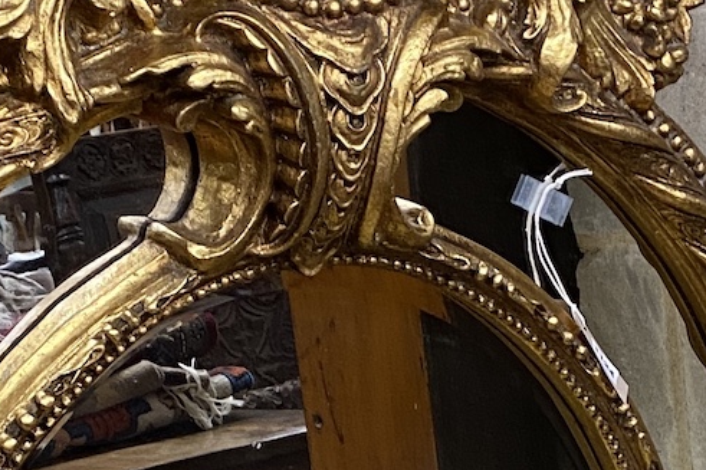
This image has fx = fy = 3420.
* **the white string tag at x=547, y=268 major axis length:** 0.16 m
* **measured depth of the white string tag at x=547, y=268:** 2.27 m
